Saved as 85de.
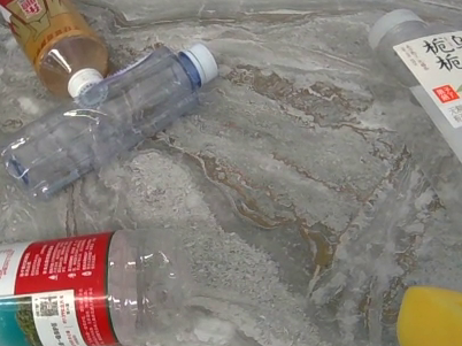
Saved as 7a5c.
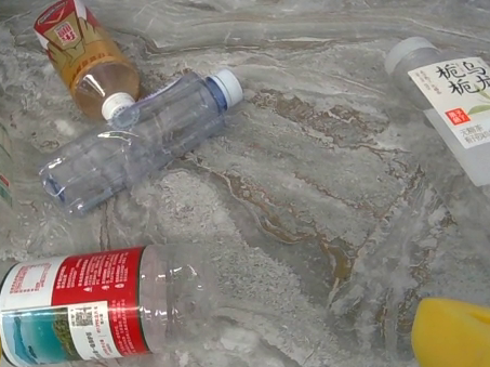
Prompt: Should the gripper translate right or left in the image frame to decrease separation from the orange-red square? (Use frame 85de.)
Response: right

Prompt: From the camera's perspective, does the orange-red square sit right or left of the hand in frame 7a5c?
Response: right

